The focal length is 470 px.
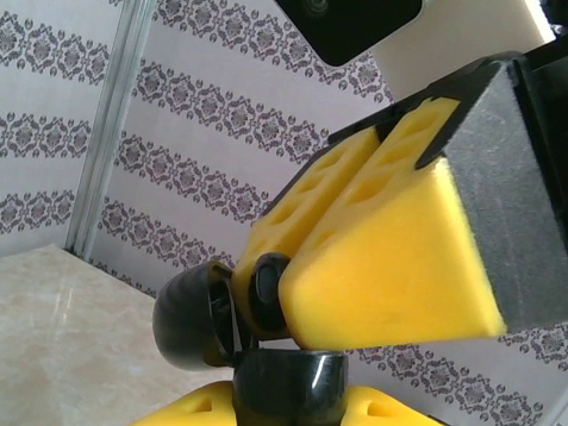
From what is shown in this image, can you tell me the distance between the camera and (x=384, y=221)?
8.3 centimetres

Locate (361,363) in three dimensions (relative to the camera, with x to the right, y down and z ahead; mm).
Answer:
(133, 259, 789)

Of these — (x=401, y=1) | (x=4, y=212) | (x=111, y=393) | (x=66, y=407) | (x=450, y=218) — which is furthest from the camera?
(x=4, y=212)

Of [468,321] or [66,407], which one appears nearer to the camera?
[468,321]

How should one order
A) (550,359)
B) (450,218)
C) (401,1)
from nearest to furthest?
1. (450,218)
2. (401,1)
3. (550,359)

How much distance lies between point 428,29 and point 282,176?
65.4cm

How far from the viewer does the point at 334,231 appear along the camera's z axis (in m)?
0.088

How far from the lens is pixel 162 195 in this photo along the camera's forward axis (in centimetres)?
87.7

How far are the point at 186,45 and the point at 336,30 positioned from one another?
742 millimetres

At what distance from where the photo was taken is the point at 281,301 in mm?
87

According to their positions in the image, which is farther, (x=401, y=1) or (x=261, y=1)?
(x=261, y=1)

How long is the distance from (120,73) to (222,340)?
0.861 metres

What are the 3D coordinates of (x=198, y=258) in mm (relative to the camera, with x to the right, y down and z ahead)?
(-159, 86, 867)

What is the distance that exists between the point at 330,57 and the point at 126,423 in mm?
504

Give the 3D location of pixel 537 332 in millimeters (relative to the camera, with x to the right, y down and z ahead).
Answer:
(387, 182, 697)

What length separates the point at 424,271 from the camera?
83 mm

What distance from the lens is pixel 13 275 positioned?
2.380 ft

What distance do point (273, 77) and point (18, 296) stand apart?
0.518 meters

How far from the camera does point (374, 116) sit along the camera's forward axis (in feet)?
0.499

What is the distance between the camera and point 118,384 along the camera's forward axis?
57.3 cm

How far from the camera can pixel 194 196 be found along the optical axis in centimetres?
85.6

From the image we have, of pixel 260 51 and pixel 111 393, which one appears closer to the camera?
pixel 111 393

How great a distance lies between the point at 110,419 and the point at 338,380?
52.5 cm
